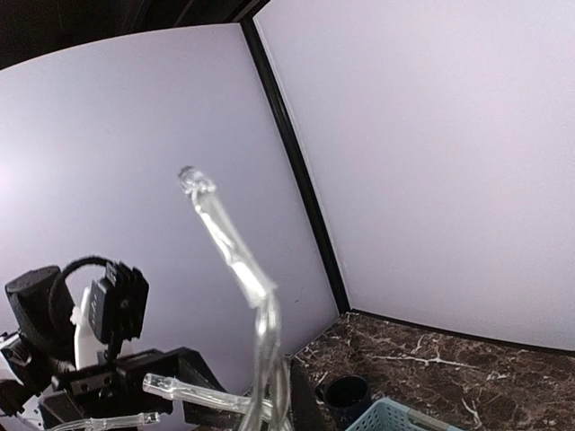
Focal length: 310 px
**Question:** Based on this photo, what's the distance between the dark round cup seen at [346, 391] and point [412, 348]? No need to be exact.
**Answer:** 219 mm

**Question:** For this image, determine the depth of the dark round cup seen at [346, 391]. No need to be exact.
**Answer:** 546 mm

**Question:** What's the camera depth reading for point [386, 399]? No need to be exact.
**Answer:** 458 mm

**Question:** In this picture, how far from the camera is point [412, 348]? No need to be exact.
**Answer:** 653 mm

